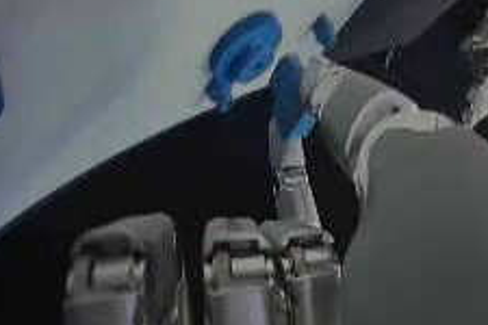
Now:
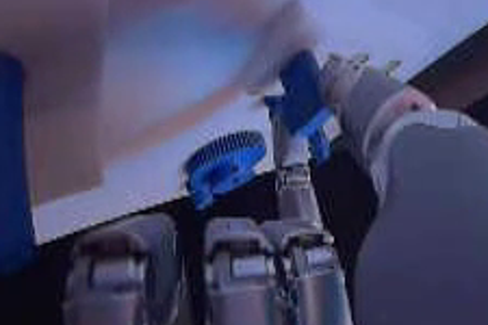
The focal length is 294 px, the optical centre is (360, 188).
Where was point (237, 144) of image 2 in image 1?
[260, 21]
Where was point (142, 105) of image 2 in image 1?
out of view
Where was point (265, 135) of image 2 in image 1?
[280, 21]
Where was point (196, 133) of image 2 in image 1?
[226, 7]
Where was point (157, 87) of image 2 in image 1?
out of view
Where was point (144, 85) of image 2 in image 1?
out of view
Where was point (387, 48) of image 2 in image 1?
out of view
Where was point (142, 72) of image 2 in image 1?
out of view
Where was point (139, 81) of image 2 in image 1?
out of view
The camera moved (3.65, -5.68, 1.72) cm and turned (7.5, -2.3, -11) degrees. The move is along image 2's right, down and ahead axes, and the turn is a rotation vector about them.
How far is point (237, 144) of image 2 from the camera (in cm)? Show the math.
Match in image 1: (260, 21)
Lens distortion: too large to triangulate
Estimated depth ≈ 18.6 cm
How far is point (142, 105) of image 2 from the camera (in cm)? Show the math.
Match in image 1: out of view, so can't triangulate
Estimated depth ≈ 10.5 cm
